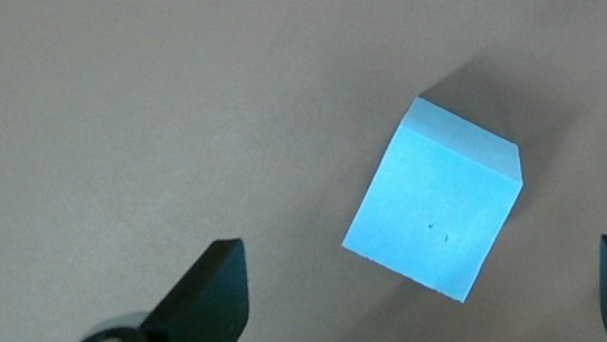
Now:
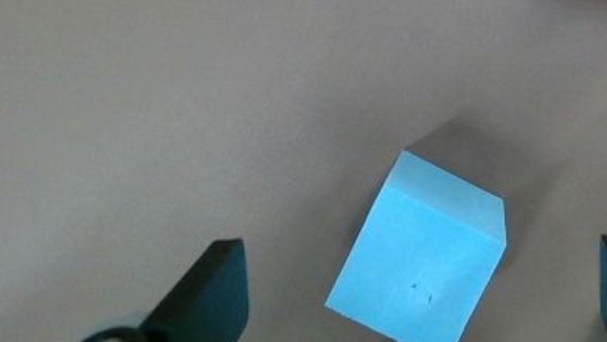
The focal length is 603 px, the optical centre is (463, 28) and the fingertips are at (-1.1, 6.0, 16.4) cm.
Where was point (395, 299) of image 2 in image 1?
[411, 239]
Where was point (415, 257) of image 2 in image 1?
[431, 198]
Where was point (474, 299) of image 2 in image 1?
[490, 239]
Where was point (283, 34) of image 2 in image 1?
out of view
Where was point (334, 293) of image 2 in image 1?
[351, 233]
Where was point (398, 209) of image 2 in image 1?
[413, 150]
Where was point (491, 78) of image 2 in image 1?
[505, 23]
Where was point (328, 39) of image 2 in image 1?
out of view
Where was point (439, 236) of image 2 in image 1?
[455, 179]
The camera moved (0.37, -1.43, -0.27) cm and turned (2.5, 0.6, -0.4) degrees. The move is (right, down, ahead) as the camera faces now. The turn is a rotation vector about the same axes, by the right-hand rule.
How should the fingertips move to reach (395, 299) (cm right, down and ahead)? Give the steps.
In image 1: (411, 239)
Lens distortion: small
With the camera's turn undone = (411, 239) rotated by (-2.5, -0.6, 0.4) degrees = (402, 269)
Parallax in y = 269 - 299 = -30 px
Pixels from centre = 269 - 28 = 241 px
Depth = (focal length * move down - pixels from centre * move ahead) / parallax = (603 * (-1.43) - 241 * (-0.27)) / (-30) = (-862.29 - (-65.07)) / (-30) = -797.22 / (-30) = 26.6 cm
Right of the camera = (x - centre x) * depth / focal length = (395 - 463) * 26.6 / 603 = -3.0 cm
Down from the camera = (y - centre y) * depth / focal length = (299 - 28) * 26.6 / 603 = 12.0 cm
From the fingertips = (right, down, depth) - fingertips = (-3.0, 12.0, 26.6) - (-1.1, 6.0, 16.4) = (-1.9, 6.0, 10.2) cm
Between the fingers? no
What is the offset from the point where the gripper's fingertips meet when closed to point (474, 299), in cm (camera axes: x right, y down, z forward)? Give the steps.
In image 1: (490, 239)
Lens distortion: small
With the camera's turn undone = (490, 239) rotated by (-2.5, -0.6, 0.4) degrees = (482, 269)
Parallax in y = 269 - 299 = -30 px
Pixels from centre = 269 - 28 = 241 px
Depth = (focal length * move down - pixels from centre * move ahead) / parallax = (603 * (-1.43) - 241 * (-0.27)) / (-30) = (-862.29 - (-65.07)) / (-30) = -797.22 / (-30) = 26.6 cm
Right of the camera = (x - centre x) * depth / focal length = (474 - 463) * 26.6 / 603 = 0.5 cm
Down from the camera = (y - centre y) * depth / focal length = (299 - 28) * 26.6 / 603 = 12.0 cm
From the fingertips = (right, down, depth) - fingertips = (0.5, 12.0, 26.6) - (-1.1, 6.0, 16.4) = (1.6, 6.0, 10.2) cm
Between the fingers? no
